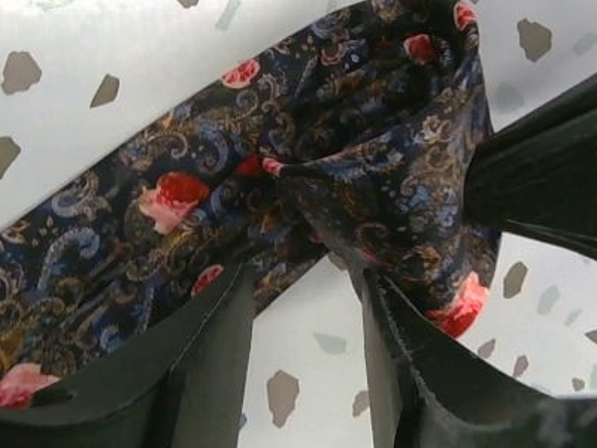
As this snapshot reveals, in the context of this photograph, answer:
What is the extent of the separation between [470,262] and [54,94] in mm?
114

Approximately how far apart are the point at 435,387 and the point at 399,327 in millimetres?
25

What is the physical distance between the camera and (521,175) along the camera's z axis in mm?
129

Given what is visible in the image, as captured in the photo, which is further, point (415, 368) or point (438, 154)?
point (438, 154)

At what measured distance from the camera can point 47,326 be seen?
159mm

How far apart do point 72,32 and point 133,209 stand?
0.05 m

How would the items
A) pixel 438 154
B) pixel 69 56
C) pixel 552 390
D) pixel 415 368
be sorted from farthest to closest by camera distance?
pixel 552 390 → pixel 69 56 → pixel 438 154 → pixel 415 368

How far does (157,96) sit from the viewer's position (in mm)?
162

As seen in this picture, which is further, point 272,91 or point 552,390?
point 552,390

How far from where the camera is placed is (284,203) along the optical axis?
17.8 cm

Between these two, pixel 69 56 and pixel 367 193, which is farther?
pixel 69 56

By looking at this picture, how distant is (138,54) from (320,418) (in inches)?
5.42

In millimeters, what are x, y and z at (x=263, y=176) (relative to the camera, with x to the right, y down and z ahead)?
(-10, -14, 175)

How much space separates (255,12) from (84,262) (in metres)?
0.09

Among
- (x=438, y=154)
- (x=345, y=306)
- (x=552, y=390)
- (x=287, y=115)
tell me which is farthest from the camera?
(x=552, y=390)

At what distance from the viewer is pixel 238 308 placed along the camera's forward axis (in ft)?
0.42

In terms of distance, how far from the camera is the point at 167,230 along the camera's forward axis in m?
0.17

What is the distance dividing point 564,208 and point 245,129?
9.0 cm

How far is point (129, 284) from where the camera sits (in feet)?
0.54

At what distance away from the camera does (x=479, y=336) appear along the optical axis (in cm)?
23.8

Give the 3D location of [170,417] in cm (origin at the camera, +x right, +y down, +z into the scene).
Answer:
(-1.6, 2.4, 7.7)

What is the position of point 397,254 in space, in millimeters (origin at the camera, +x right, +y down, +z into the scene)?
(22, 7, 131)

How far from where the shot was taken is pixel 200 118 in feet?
0.54
